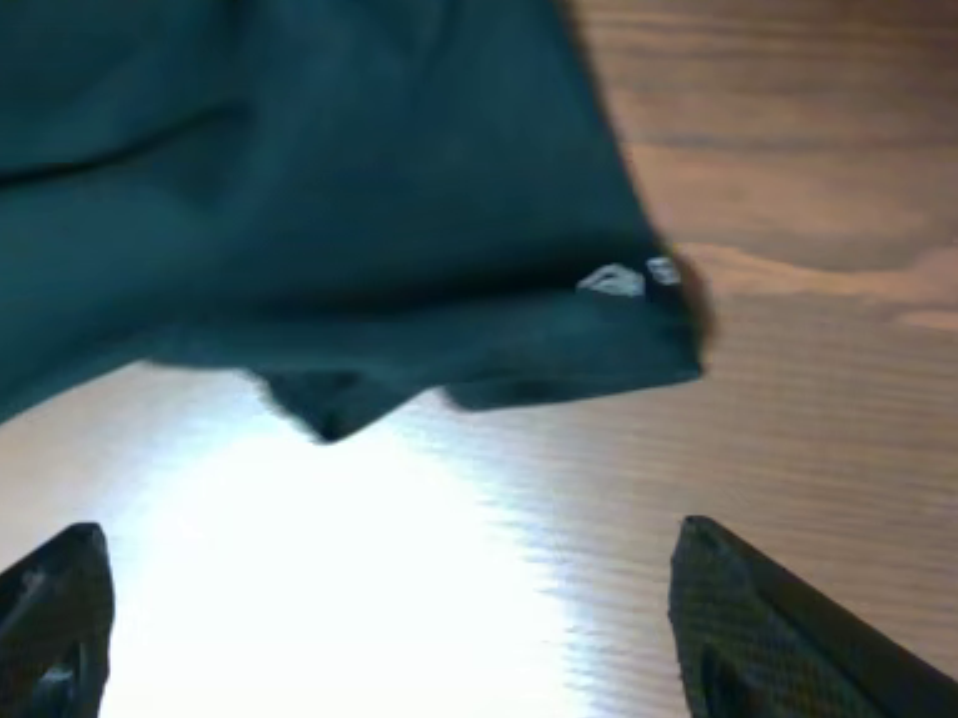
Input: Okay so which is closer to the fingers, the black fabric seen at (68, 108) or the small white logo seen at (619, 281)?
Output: small white logo
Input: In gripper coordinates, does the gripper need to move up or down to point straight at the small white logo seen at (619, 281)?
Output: down
